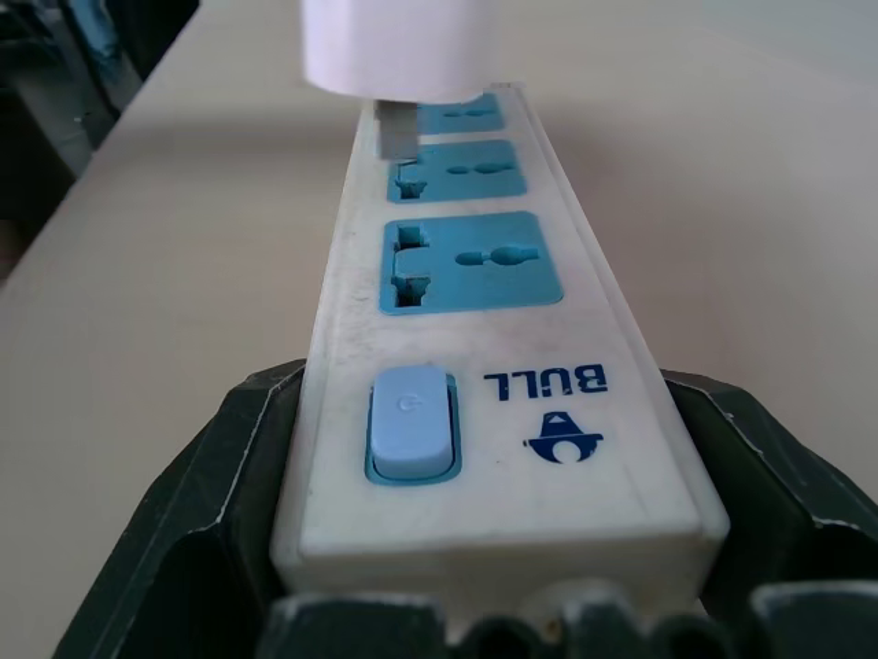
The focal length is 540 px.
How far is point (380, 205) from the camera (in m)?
0.121
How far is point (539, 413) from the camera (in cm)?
7.4
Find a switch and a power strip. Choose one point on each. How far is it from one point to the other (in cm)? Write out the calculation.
Switch: at (409, 435), depth ≈ 6.9 cm
Power strip: at (528, 474), depth ≈ 6.8 cm
Difference across the image ≈ 1.6 cm
Depth difference = 6.9 − 6.8 = 0.1 cm
Distance = √(difference across the image² + depth difference²) = √(1.6² + 0.1²) = 1.6 cm
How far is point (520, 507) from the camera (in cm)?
6.5
